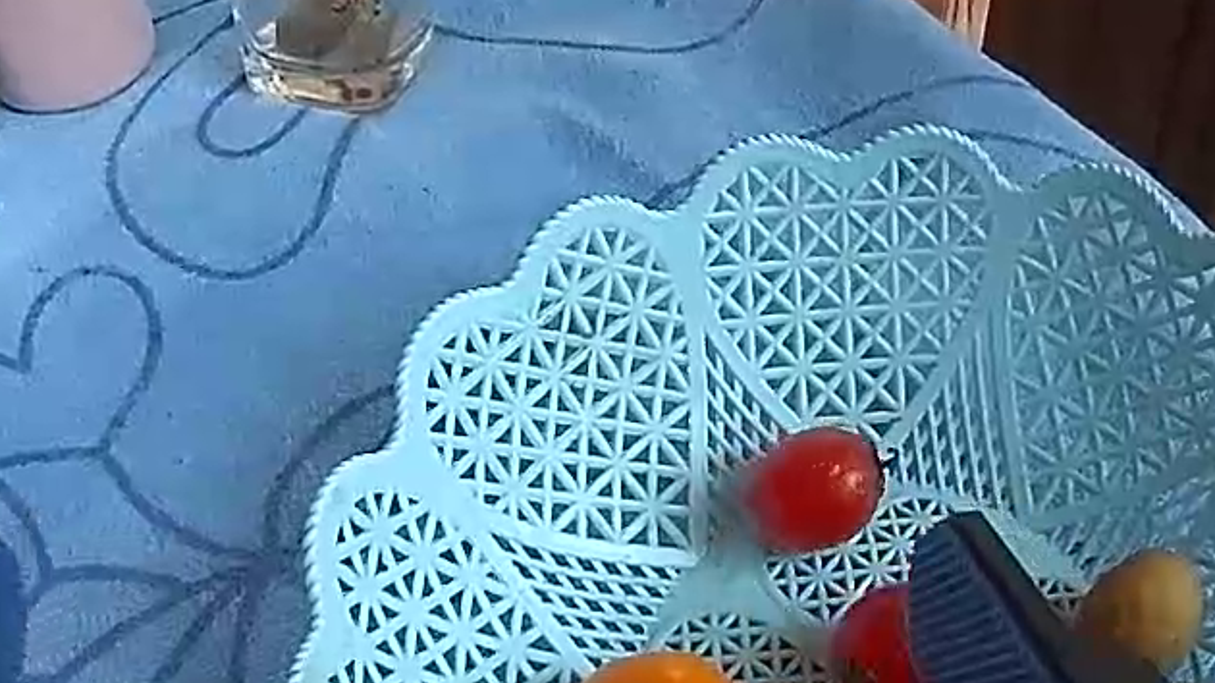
**Which way, right or left, is the wrong direction to pan the camera to centre the pale-blue lattice plastic basket at (1092,371)?**
Left.

**For someone standing behind the camera and looking the same way, is the pale-blue lattice plastic basket at (1092,371) to their left or right?**
Right.

